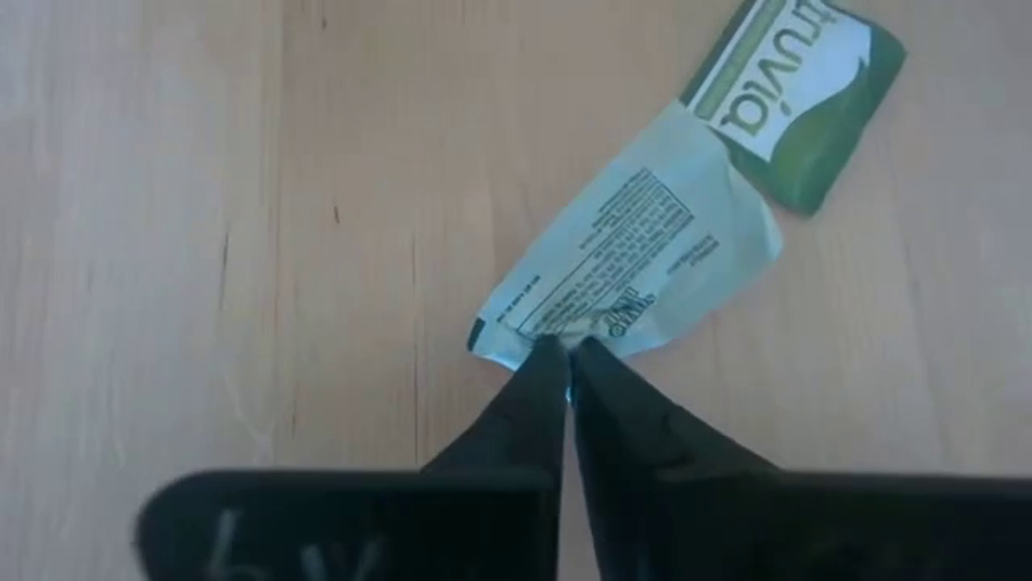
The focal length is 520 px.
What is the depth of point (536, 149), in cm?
10.2
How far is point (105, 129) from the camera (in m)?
0.10
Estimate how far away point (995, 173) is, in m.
0.11
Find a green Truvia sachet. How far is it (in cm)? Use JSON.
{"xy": [790, 86], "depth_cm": 9.9}
